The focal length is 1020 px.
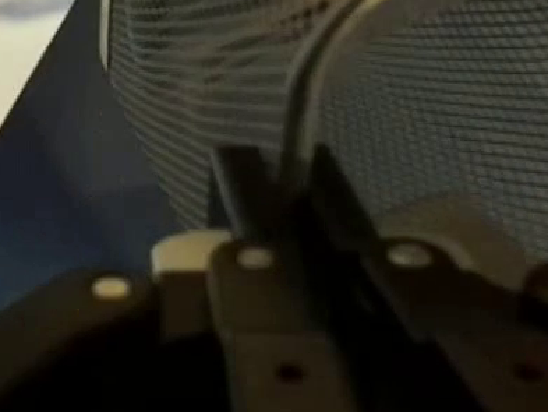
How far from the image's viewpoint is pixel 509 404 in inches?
3.94

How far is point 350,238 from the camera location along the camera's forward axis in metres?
0.141

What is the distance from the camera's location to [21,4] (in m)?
0.348

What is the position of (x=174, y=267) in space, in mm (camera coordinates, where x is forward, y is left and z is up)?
(136, 13, -8)

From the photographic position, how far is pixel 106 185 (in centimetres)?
47.8

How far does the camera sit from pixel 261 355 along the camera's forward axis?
0.103 m

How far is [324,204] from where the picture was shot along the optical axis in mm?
149

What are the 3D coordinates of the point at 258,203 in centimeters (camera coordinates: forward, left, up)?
(14.8, 0.2, 0.1)

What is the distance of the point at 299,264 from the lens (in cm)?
13.1

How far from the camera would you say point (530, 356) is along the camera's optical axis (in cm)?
10.8

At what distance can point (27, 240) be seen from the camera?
42.7 centimetres
